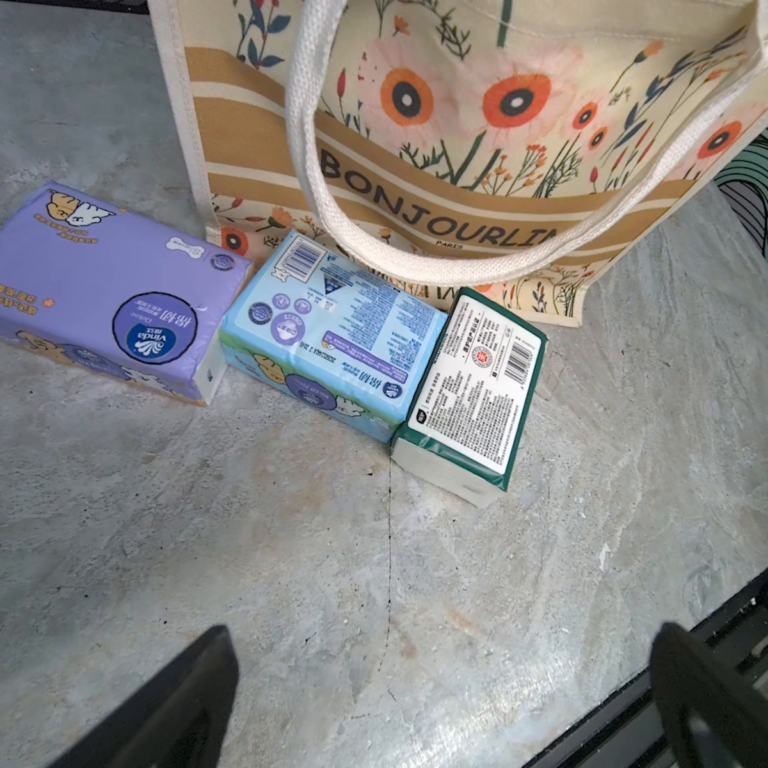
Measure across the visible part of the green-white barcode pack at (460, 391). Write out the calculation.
Actual size ≈ 8.2 cm
Edge pixels: (425, 375), (525, 420)
Apparent size = sqrt((525 - 425)^2 + (420 - 375)^2) = 110 px
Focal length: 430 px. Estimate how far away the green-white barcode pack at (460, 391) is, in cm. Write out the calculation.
Distance from the camera = focal length * actual size / apparent size = 430 * 8.2 / 110 = 32.1 cm
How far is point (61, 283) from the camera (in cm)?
26.4
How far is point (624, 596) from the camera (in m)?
0.367
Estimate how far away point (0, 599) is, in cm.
24.8
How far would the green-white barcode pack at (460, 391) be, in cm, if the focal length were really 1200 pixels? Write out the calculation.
Distance from the camera = focal length * actual size / apparent size = 1200 * 8.2 / 110 = 89.5 cm
